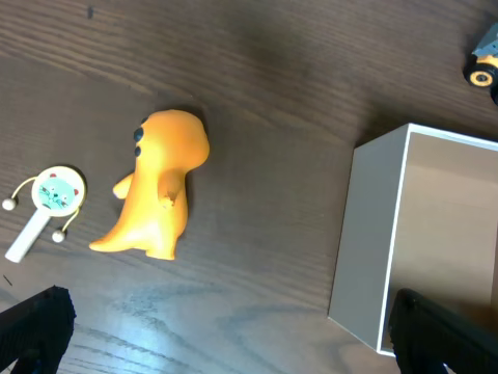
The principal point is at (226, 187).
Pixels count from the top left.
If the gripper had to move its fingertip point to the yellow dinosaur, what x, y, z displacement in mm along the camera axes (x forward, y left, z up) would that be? (193, 60, 29)
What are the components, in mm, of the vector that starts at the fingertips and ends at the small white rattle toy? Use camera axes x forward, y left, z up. (235, 178, 17)
